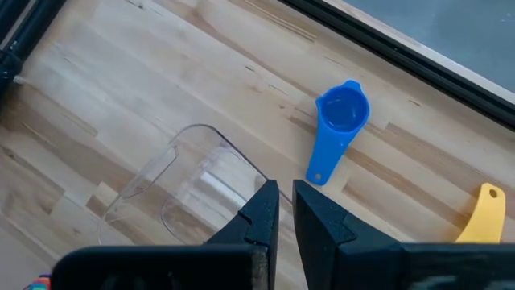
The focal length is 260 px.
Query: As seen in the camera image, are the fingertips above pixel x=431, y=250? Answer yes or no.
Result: yes
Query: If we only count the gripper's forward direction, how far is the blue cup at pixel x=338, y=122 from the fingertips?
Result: roughly 23.0 cm
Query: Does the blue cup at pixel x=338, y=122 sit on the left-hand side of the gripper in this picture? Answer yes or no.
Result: no
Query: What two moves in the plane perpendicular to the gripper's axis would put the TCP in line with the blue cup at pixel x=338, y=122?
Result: right: 8.7 cm, down: 3.4 cm
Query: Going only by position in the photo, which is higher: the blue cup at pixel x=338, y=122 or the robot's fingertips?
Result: the blue cup at pixel x=338, y=122
